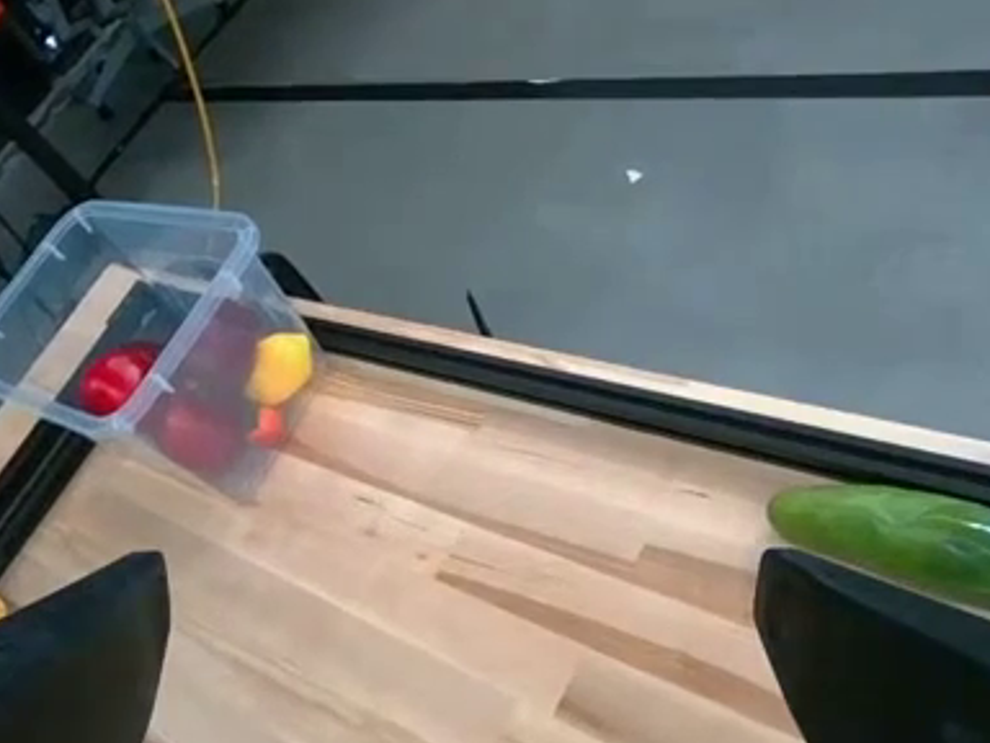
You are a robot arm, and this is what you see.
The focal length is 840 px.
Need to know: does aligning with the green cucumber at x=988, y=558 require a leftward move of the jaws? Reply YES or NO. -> NO
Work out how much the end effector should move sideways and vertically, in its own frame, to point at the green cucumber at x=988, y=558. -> right 25.5 cm, then down 12.5 cm
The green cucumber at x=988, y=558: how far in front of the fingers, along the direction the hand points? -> 23.8 cm
